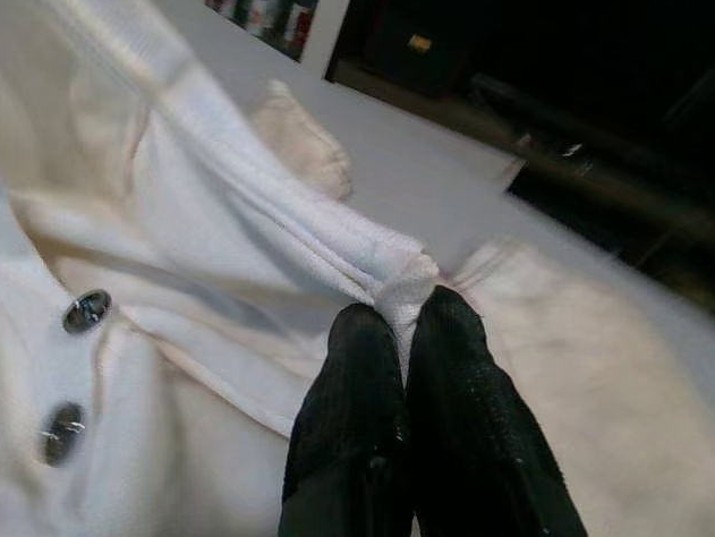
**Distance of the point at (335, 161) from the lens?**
approximately 44.5 cm

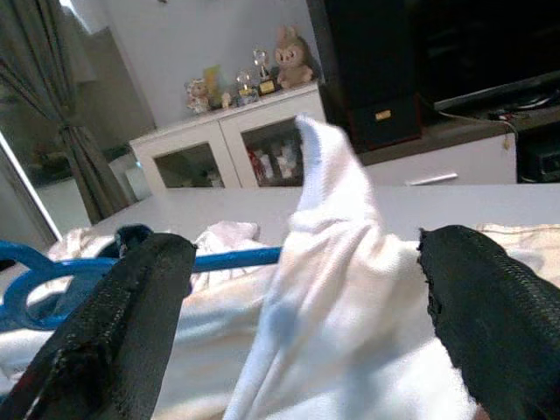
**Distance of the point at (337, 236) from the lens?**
approximately 15.1 cm

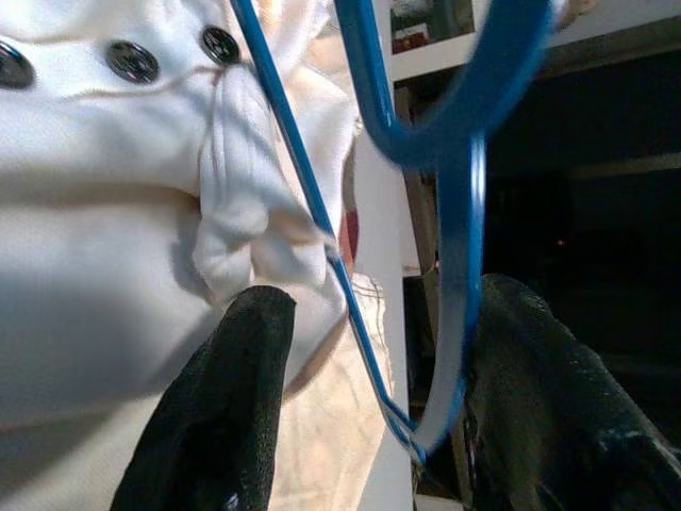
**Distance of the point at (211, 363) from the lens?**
approximately 7.1 cm

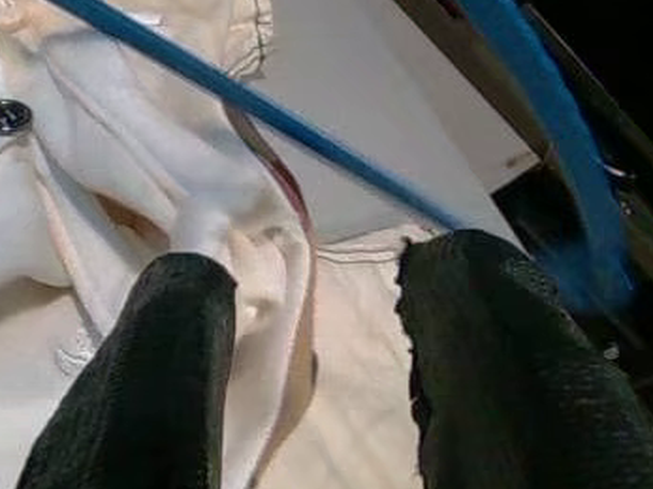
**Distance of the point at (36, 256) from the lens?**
approximately 16.2 cm

